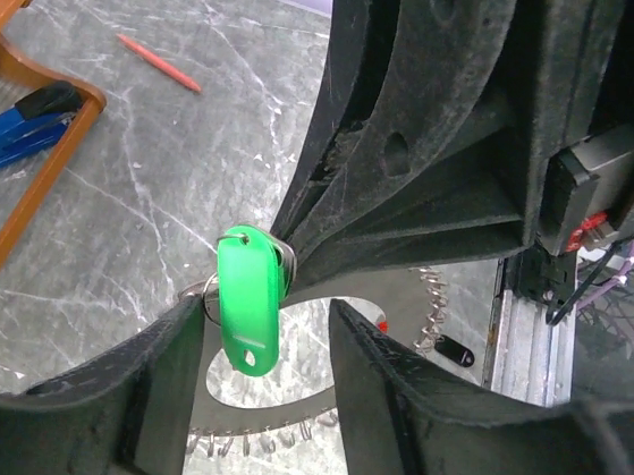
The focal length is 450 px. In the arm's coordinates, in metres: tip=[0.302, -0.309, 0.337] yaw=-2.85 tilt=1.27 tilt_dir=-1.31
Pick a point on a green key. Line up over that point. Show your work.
Green key: at (248, 315)
Going straight down, the gripper lands at: (273, 308)
Gap right in the image ≈ -0.008 m
Gap up in the image ≈ -0.005 m
Image right, in the arm's axes = (cos(yaw), sin(yaw)) = (cos(-2.85), sin(-2.85)) = (-0.958, -0.287)
Image up, in the arm's axes = (-sin(yaw), cos(yaw)) = (0.287, -0.958)
Move = gap right × image right + gap up × image up = -0.008 × (-0.958, -0.287) + (-0.005) × (0.287, -0.958) = (0.006, 0.007) m
Goal = tip + move = (0.302, -0.309) + (0.006, 0.007) = (0.308, -0.302) m
Length of the move = √(0.006² + 0.007²) = 0.009 m
Lined up before moving (within 0.02 m)? 0.009 < 0.02, so yes
